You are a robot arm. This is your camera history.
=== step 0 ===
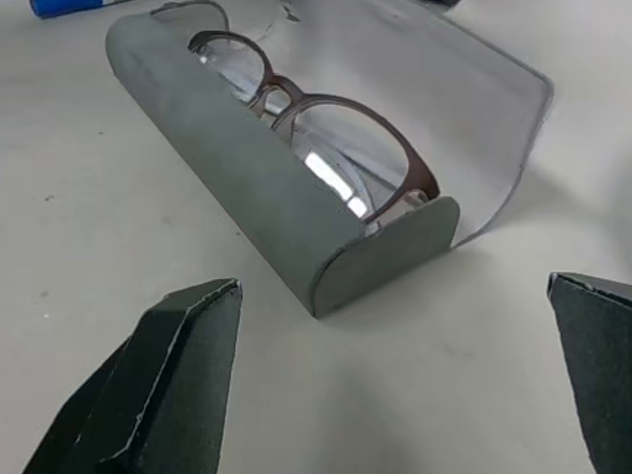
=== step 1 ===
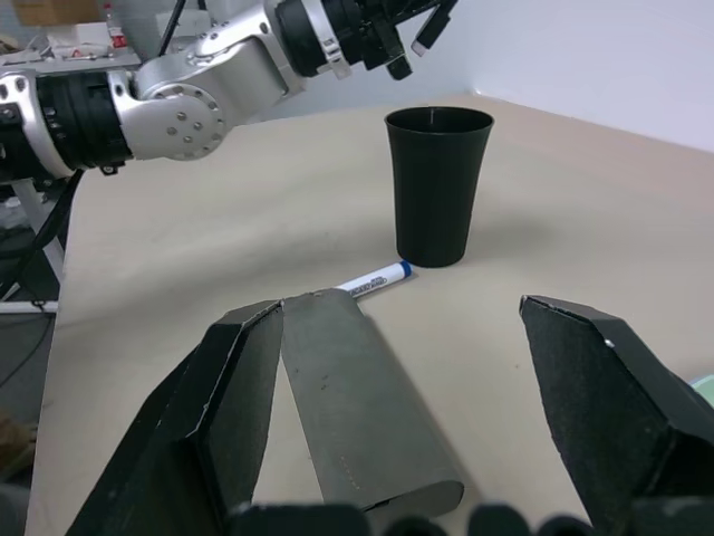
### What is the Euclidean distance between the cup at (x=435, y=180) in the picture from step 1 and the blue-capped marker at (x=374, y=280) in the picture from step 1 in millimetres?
~83 mm.

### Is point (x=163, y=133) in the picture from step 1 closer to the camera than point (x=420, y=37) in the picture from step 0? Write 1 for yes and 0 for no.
0

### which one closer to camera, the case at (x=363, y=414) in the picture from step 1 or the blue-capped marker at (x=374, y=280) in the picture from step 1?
The case.

